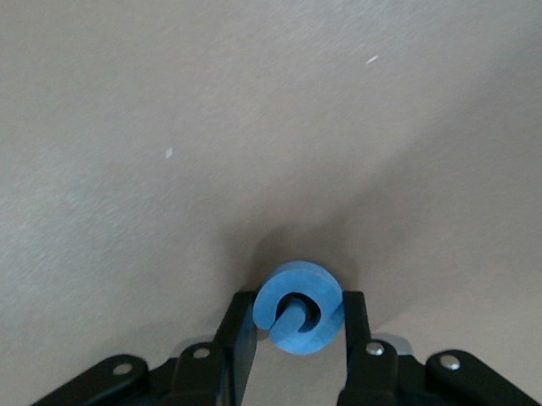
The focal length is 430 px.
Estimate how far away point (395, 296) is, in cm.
16.2
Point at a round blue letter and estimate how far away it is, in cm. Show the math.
Position in the image: (298, 306)
Edge pixels: (269, 276), (332, 338)
Apparent size = √((332 − 269)² + (338 − 276)²) = 88 px
Actual size ≈ 3.1 cm
Distance = focal length × actual size / apparent size = 430 × 3.1 / 88 = 15.1 cm
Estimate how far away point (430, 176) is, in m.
0.156
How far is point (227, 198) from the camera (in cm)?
15.4
